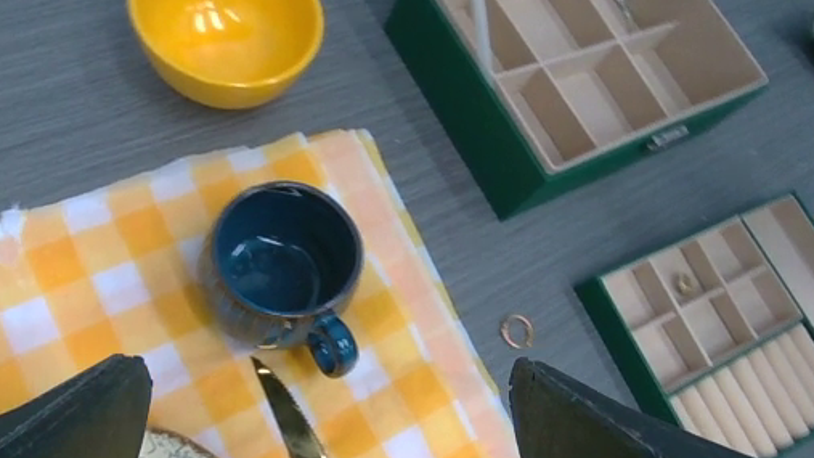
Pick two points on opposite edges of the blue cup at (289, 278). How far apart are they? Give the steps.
True size ≈ 8.7 cm
Endpoints: (262, 347), (323, 193)
Apparent size = √((323 - 262)² + (347 - 193)²) = 166 px
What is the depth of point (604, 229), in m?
0.453
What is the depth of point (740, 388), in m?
0.414
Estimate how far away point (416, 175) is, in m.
0.427
